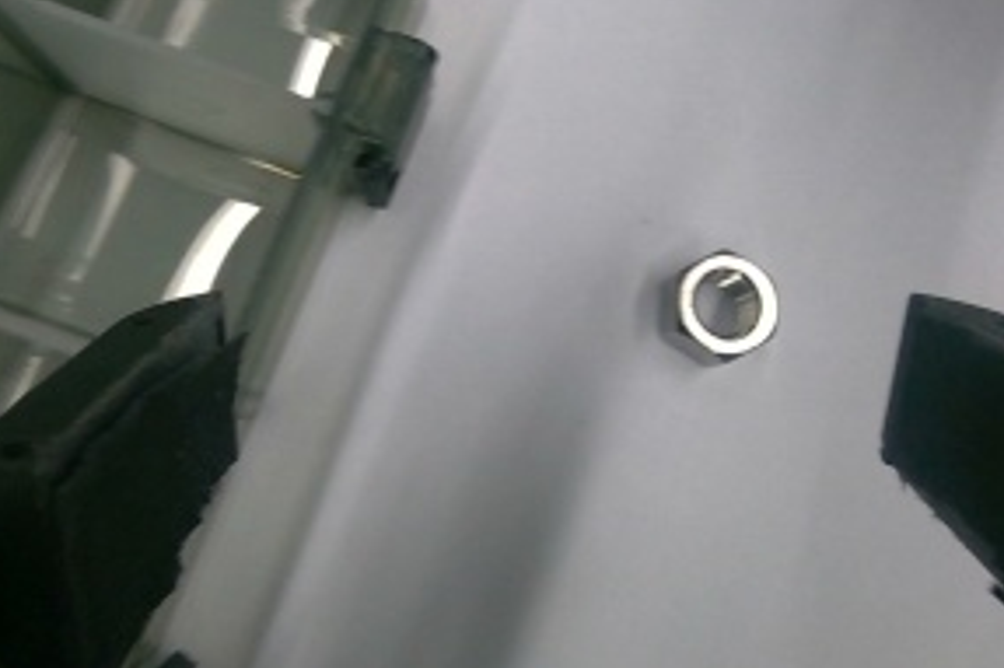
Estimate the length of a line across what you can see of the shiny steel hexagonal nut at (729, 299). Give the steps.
Actual span ≈ 2.2 cm
Edges: (682, 348), (758, 271)
Apparent span = sqrt((758 - 682)^2 + (348 - 271)^2) = 108 px
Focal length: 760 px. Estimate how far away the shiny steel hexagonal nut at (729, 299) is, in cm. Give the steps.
Depth = focal length * actual span / apparent span = 760 * 2.2 / 108 = 15.5 cm
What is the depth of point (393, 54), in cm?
13.2
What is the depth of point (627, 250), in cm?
16.6
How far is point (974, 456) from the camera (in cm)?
8.0
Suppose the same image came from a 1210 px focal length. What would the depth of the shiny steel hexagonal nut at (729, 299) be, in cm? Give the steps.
Depth = focal length * actual span / apparent span = 1210 * 2.2 / 108 = 24.6 cm
